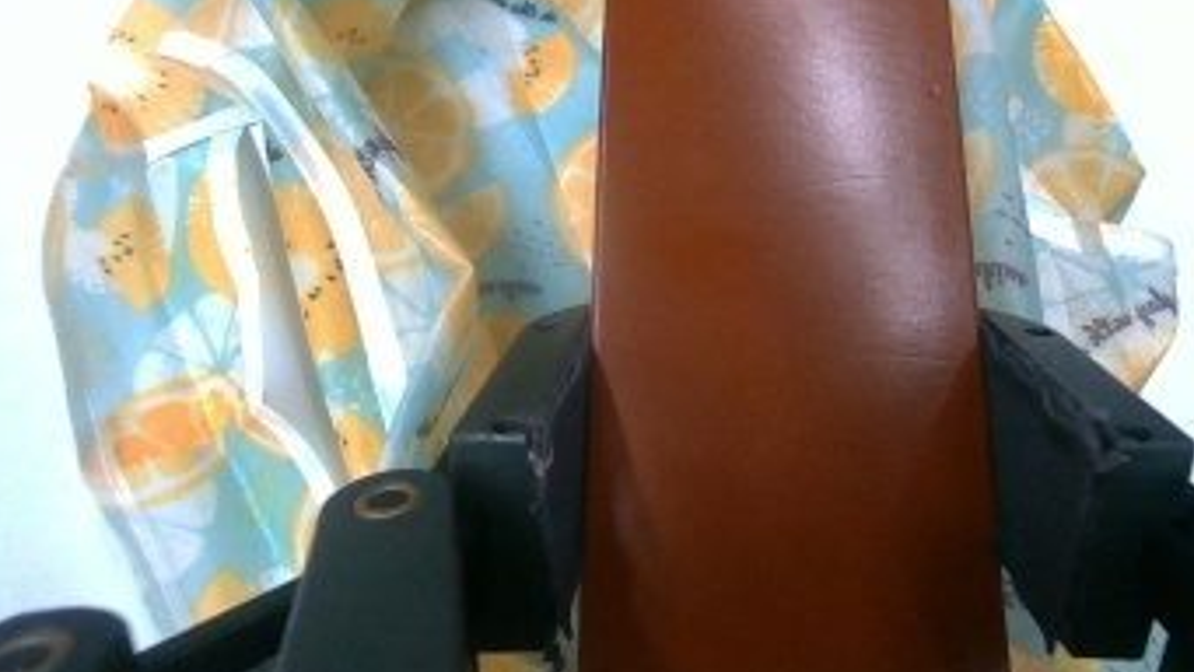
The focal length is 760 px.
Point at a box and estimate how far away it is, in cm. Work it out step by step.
Position in the image: (789, 316)
Edge pixels: (593, 332), (978, 332)
Apparent span = 978 − 593 = 385 px
Real span ≈ 4.3 cm
Distance = focal length × real span / apparent span = 760 × 4.3 / 385 = 8.5 cm
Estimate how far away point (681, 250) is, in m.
0.086
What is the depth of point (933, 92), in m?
0.092
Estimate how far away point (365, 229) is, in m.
0.185
